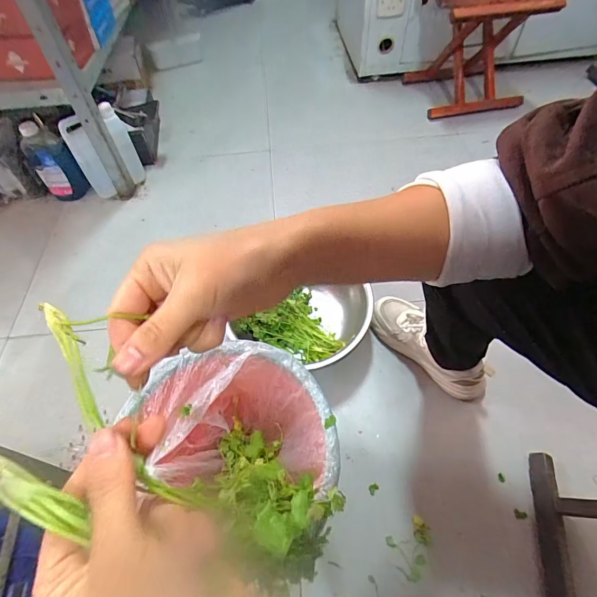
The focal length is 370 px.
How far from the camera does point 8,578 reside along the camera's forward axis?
47.7 cm

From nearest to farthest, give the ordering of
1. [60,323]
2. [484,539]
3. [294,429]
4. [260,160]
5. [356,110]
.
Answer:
[60,323] < [294,429] < [484,539] < [260,160] < [356,110]

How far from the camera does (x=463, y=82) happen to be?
1312mm

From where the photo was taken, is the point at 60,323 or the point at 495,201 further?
the point at 495,201

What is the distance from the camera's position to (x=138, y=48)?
4.369 ft

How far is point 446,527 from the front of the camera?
602 millimetres

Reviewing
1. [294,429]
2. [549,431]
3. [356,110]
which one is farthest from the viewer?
[356,110]

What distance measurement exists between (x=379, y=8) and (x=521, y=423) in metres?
1.292

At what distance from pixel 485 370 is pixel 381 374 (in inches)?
7.21

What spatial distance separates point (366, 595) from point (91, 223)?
3.262 feet

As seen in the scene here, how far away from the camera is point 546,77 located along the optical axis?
1.360 m

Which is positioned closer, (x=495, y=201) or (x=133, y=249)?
(x=495, y=201)

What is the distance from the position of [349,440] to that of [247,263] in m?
0.554

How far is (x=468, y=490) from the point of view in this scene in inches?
24.78

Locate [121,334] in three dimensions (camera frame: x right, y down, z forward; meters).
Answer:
(-0.095, 0.018, 0.198)

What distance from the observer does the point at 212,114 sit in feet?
5.084

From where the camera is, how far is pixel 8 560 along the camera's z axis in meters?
0.482

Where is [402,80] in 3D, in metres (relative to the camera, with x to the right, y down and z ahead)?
(0.380, -0.805, 1.336)

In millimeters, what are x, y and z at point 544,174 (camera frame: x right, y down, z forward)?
(147, -75, 222)

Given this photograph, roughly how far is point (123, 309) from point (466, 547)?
63.5cm

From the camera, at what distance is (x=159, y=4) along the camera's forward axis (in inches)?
59.80

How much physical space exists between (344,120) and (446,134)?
0.323 meters

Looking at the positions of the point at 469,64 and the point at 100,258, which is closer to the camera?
the point at 100,258
